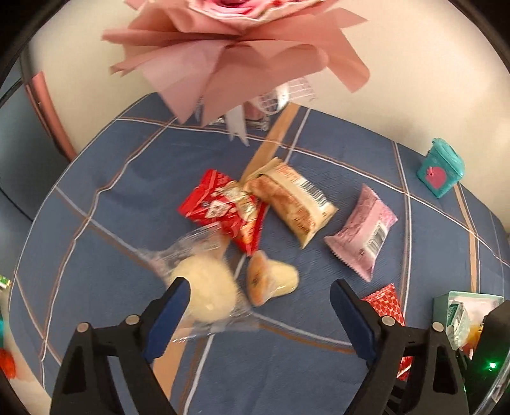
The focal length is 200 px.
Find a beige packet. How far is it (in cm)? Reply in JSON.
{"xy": [298, 202], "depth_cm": 18.5}
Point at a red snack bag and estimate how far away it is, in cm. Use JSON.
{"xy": [218, 199], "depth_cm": 17.3}
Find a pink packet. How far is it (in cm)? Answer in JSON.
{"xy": [360, 239], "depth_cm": 17.3}
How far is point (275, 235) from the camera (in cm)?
20.7
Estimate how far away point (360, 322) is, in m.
0.069
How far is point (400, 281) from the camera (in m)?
0.183
